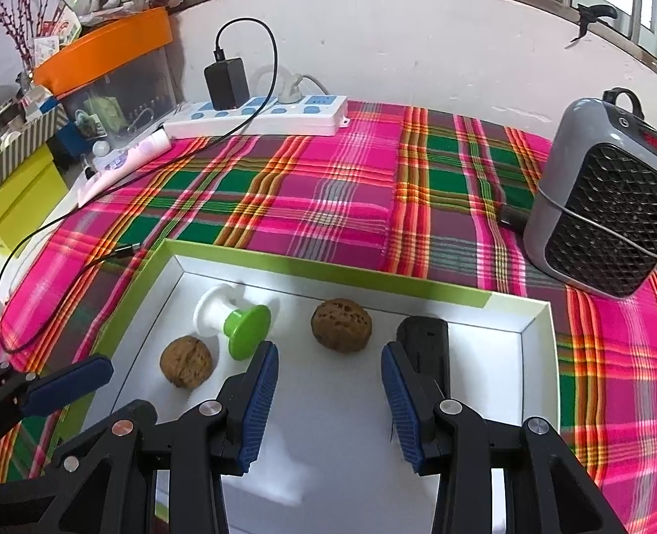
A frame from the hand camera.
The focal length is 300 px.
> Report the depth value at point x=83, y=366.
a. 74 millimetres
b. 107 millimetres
b. 107 millimetres
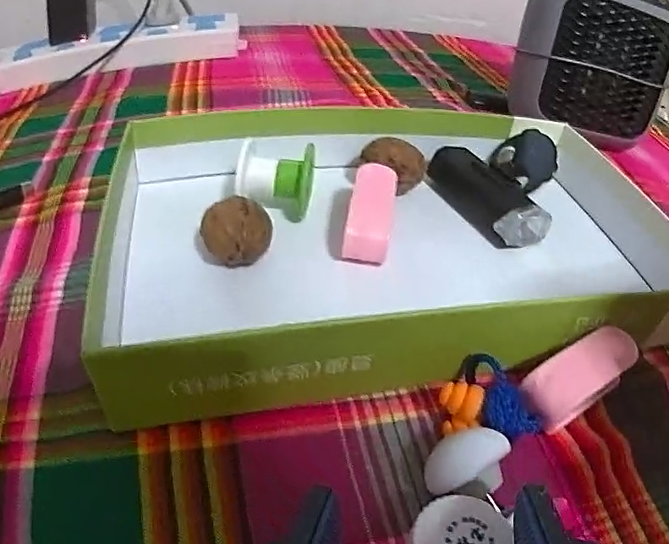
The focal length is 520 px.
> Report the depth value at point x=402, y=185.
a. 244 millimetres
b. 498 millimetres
a. 244 millimetres
